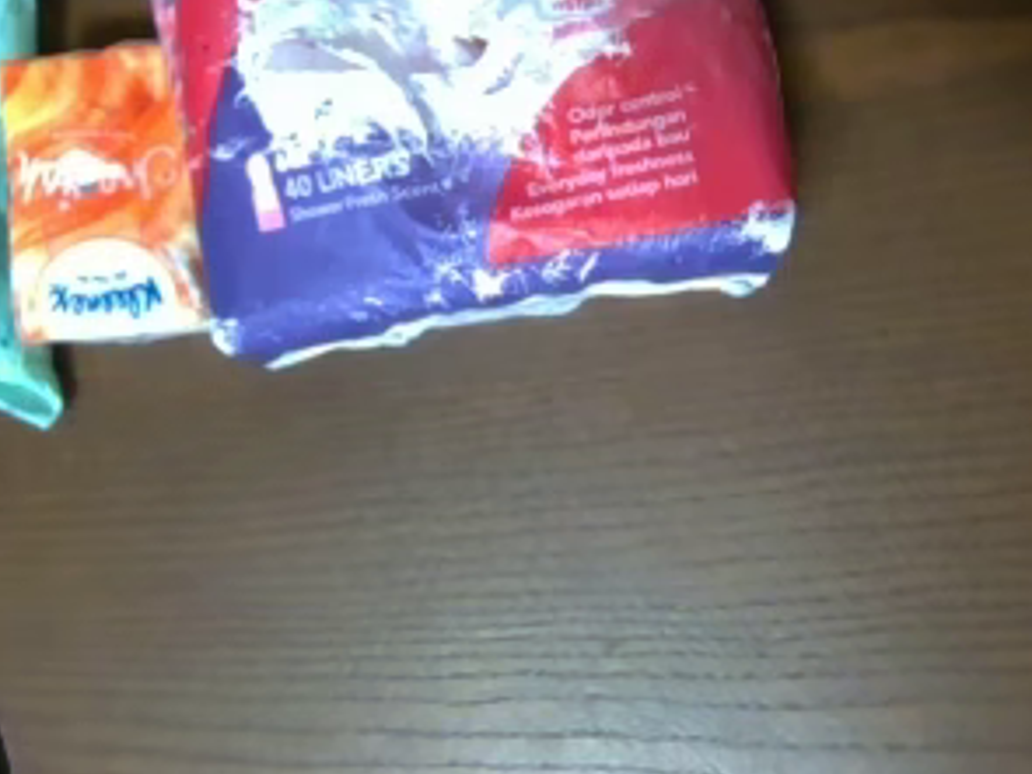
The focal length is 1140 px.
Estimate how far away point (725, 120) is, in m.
0.225
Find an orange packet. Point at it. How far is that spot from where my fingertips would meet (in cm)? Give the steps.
Where the fingertips would meet: at (539, 751), depth ≈ 9.5 cm
Orange packet: at (106, 250), depth ≈ 27.5 cm
Ahead = object depth - fingertip depth = 27.5 - 9.5 = 18.0 cm
Right of the fingertips ≈ -10.6 cm
Down from the fingertips ≈ -5.5 cm
Total distance = √(ahead² + right² + down²) = √(18.0² + (-10.6)² + (-5.5)²) = 21.6 cm
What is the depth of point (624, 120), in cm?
22.7
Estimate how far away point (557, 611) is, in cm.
28.9
